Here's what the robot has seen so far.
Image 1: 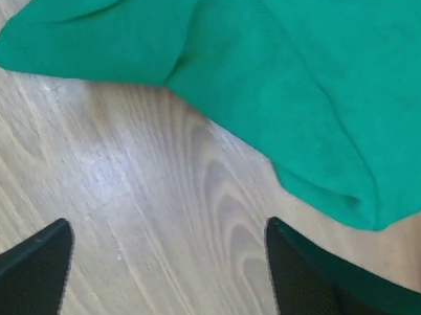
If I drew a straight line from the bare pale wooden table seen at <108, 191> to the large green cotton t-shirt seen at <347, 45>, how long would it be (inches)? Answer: 5 inches
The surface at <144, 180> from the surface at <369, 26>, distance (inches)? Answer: 5 inches
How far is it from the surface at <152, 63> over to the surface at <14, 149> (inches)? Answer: 3 inches
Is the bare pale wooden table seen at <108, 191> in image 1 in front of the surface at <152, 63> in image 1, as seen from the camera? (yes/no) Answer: No
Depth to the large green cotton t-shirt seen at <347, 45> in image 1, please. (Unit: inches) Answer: 7 inches
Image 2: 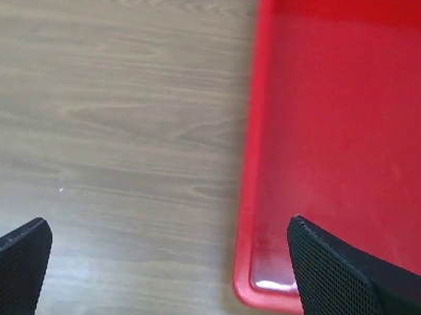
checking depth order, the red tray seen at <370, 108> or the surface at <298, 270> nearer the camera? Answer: The surface at <298, 270>
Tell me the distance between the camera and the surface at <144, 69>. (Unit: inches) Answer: 19 inches
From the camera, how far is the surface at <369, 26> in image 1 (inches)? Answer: 7 inches
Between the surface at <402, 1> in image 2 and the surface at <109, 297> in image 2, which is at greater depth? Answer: The surface at <402, 1> in image 2
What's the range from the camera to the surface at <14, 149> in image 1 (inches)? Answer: 8 inches
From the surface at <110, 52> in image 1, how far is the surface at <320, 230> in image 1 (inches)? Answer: 6 inches
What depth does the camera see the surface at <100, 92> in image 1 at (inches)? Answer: 7 inches
